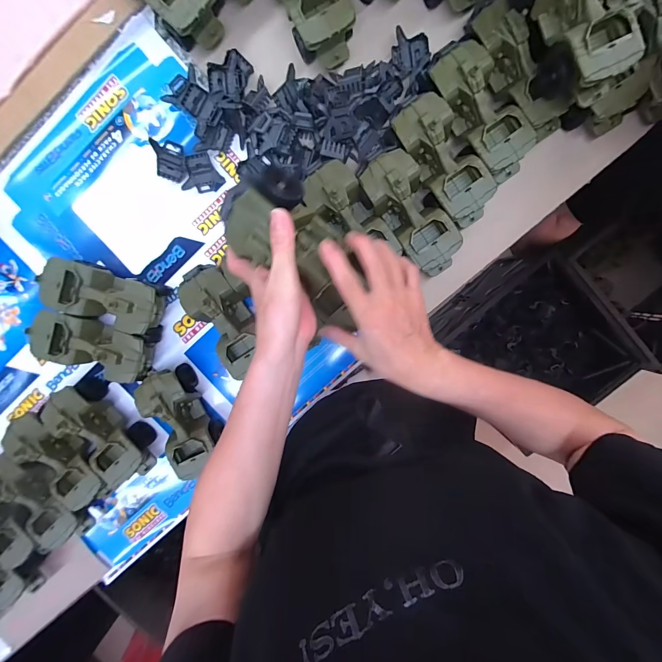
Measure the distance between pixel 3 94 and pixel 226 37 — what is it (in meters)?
0.374

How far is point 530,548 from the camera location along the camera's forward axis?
0.186m

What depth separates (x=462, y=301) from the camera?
112.2 cm

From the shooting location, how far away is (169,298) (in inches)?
21.83

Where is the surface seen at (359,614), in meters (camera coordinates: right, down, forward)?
(0.016, 0.155, 0.182)

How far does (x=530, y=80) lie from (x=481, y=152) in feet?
0.351

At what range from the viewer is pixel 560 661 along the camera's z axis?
0.142 meters

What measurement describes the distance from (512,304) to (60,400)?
3.613 ft

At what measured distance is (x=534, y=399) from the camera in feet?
1.035

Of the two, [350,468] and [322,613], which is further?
[350,468]

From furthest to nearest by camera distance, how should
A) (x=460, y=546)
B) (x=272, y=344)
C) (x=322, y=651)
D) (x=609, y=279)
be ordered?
(x=609, y=279), (x=272, y=344), (x=460, y=546), (x=322, y=651)

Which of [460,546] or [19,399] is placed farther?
[19,399]

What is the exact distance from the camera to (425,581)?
0.180 metres

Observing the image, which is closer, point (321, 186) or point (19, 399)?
point (321, 186)

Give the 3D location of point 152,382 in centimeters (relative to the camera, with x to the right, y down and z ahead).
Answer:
(-27.5, 7.9, 51.1)

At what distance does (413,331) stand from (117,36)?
0.643 metres

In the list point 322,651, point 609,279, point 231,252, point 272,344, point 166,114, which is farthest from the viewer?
point 609,279

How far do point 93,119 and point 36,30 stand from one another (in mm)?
147

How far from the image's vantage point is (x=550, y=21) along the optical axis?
0.411m

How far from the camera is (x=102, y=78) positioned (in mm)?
521

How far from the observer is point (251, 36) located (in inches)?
20.14

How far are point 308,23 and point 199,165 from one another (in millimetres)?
248

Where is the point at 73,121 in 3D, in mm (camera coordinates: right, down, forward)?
(-412, -334, 530)
